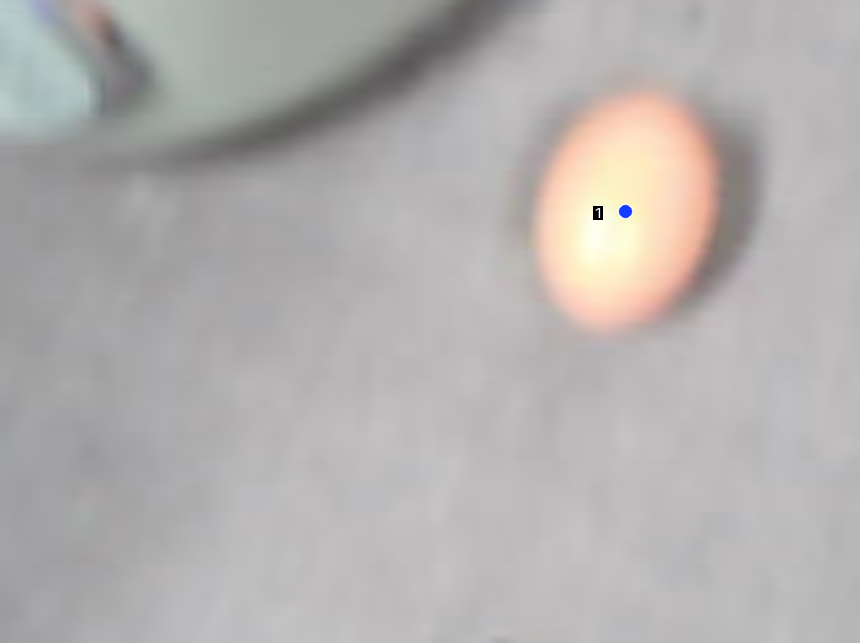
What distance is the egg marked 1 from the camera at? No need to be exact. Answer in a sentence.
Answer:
The camera sees the egg marked 1 at a depth of 14in.
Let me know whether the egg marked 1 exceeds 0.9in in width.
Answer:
Yes.
